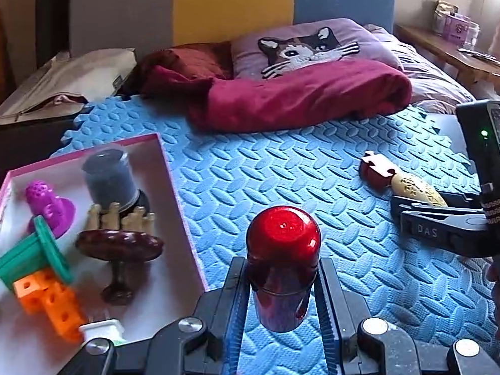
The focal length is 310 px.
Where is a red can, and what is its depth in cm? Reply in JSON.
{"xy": [283, 238], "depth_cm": 9.4}
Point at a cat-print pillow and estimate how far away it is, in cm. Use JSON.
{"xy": [264, 55], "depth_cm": 74.6}
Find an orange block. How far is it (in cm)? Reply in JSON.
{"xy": [60, 304], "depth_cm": 16.0}
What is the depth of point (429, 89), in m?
0.597
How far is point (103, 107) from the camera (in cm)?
41.0
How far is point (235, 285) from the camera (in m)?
0.097
